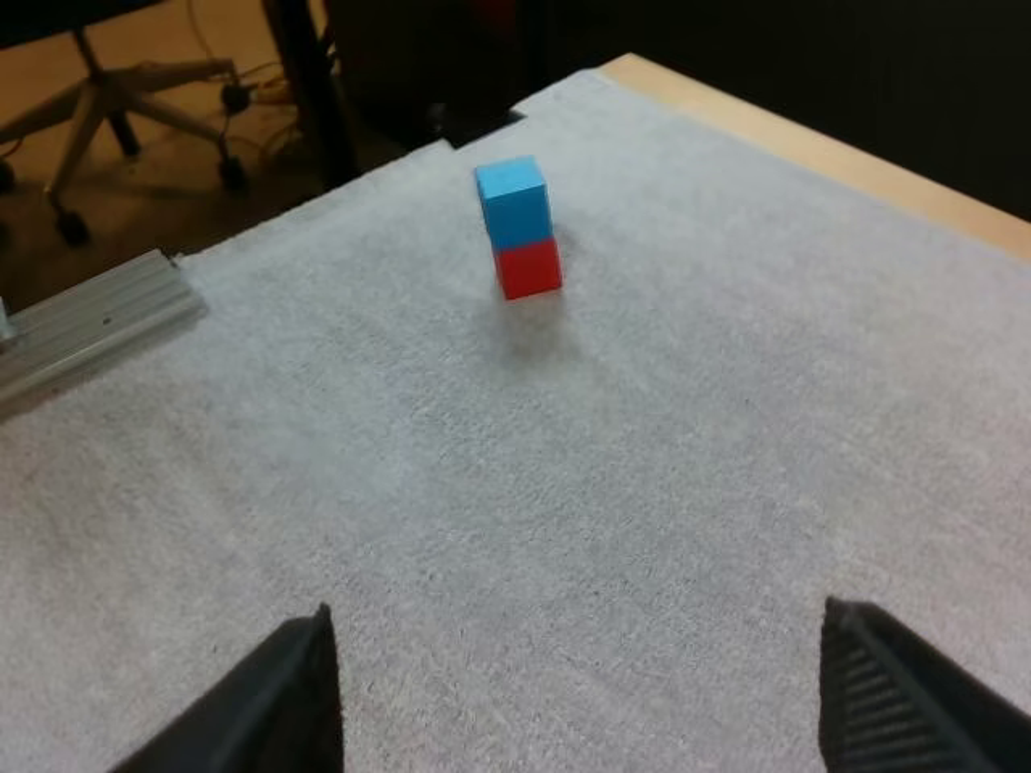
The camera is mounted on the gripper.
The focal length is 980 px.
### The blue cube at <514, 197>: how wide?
Approx. 3.9 cm

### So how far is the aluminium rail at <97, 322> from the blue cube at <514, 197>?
Approx. 30.0 cm

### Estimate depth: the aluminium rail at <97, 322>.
Approx. 66.7 cm

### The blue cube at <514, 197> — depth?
Approx. 59.5 cm

